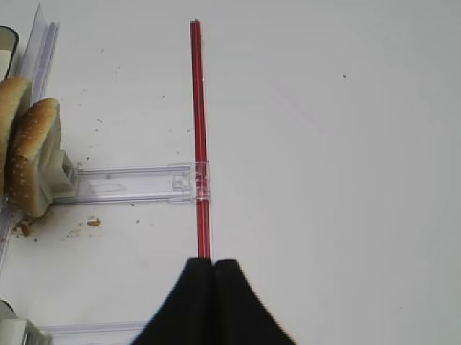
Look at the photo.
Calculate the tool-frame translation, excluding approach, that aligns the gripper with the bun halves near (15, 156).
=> Shift 5.2 inches to the left and 1.6 inches down.
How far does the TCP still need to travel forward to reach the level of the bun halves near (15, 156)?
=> Close to 7.5 inches.
